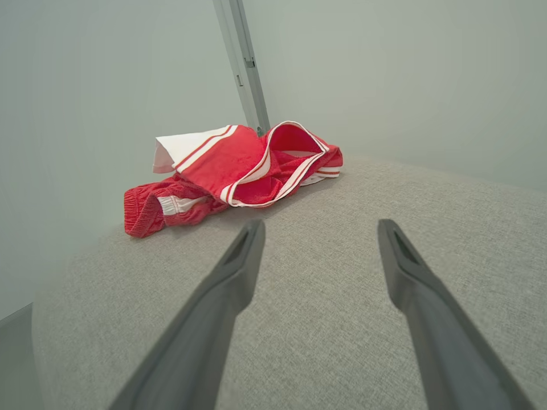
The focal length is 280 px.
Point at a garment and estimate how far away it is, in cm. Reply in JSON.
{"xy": [239, 169], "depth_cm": 35.2}
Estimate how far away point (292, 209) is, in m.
0.355
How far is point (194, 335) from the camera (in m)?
0.064
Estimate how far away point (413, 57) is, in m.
0.620
